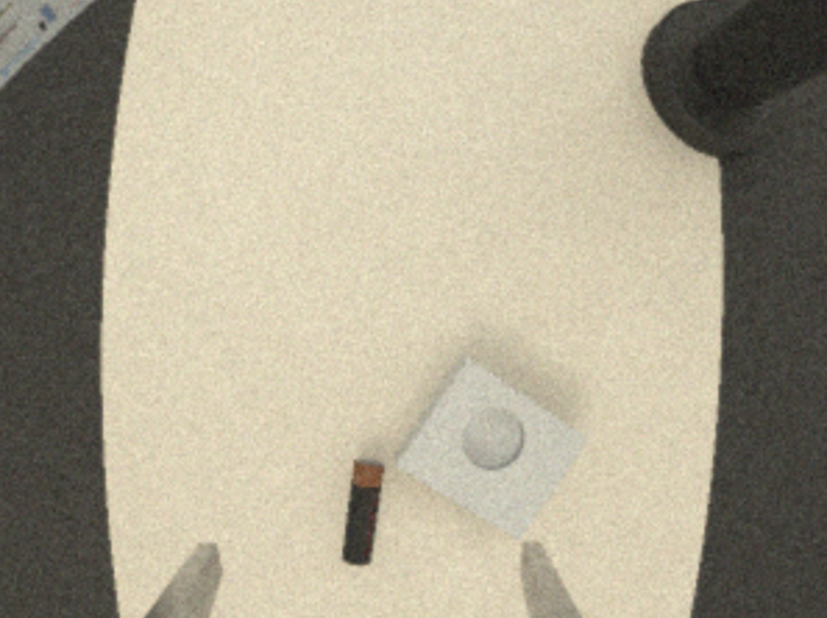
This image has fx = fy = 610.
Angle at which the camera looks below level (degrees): 86
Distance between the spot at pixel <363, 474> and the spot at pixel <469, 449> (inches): 1.9
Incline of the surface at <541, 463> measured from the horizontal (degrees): 0
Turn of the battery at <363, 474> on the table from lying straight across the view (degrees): 82
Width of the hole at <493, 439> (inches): 1.1
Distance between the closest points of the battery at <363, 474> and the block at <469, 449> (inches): 0.2
